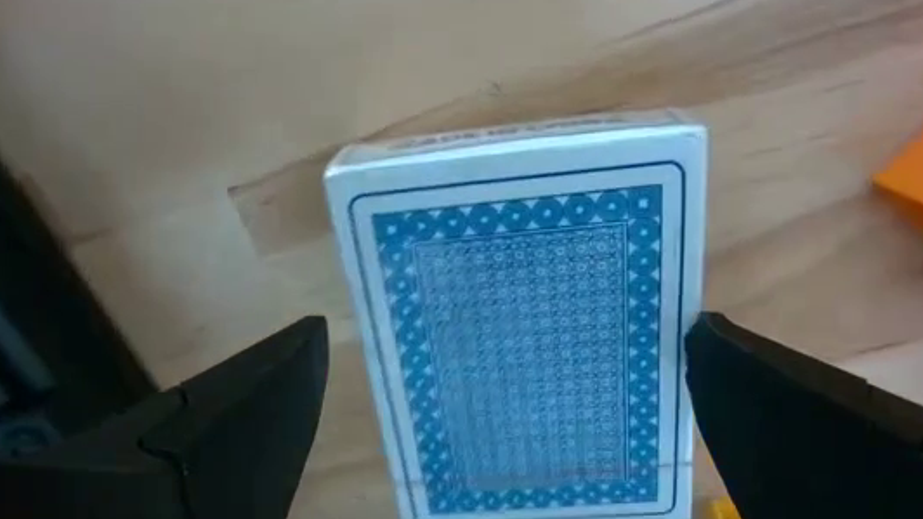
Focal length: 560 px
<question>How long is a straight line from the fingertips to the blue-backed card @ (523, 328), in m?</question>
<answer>0.004 metres</answer>
